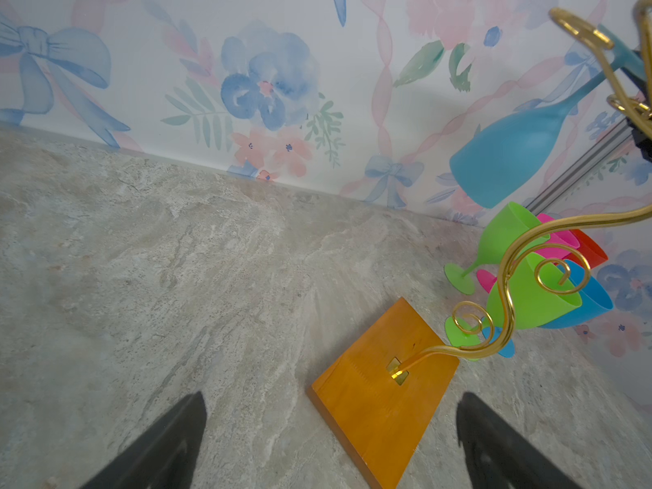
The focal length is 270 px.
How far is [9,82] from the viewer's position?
1.175 feet

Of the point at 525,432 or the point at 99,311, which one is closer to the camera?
the point at 99,311

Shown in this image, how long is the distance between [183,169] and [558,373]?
2.483 ft

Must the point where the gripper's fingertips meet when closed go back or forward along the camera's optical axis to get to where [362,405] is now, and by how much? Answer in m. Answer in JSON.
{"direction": "forward", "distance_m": 0.206}

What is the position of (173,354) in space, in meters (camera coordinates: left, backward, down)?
(0.153, -0.275, 0.103)

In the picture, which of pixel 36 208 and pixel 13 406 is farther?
pixel 36 208

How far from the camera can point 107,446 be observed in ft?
0.710

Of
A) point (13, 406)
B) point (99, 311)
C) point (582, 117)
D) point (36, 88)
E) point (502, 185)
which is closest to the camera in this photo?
point (13, 406)

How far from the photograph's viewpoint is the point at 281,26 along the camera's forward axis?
0.383m

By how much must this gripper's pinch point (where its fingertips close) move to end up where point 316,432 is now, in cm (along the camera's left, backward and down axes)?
(1.0, -19.0, 13.1)

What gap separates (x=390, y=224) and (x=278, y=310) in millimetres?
338

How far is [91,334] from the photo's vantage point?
0.850ft

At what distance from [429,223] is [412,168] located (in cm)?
14.1

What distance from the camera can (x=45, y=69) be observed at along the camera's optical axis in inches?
14.12

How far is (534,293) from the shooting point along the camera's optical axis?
1.125 feet

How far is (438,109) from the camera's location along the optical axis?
1.730 feet

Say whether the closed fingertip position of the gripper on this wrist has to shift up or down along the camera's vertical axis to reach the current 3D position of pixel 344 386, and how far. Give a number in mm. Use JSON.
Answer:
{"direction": "down", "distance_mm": 96}

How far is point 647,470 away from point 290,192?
0.763 m

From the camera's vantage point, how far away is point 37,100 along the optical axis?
1.239ft

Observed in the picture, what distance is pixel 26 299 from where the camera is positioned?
256 mm

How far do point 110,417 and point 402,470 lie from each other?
274 mm

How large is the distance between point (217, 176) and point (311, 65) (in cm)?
22.2

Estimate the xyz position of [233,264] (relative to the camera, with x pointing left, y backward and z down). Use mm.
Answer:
(124, -370, 26)

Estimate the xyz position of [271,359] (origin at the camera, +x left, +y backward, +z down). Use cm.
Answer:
(6.2, -31.1, 12.3)

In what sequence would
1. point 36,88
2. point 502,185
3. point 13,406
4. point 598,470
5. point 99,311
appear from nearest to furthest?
point 13,406 < point 99,311 < point 502,185 < point 36,88 < point 598,470

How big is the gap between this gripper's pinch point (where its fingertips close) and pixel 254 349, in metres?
0.240

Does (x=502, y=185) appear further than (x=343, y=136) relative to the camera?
No
